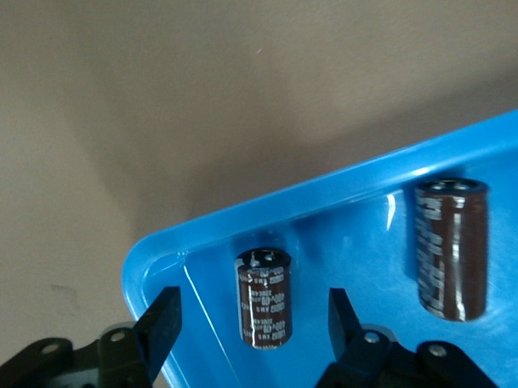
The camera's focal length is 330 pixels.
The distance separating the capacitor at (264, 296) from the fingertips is 0.9 cm.
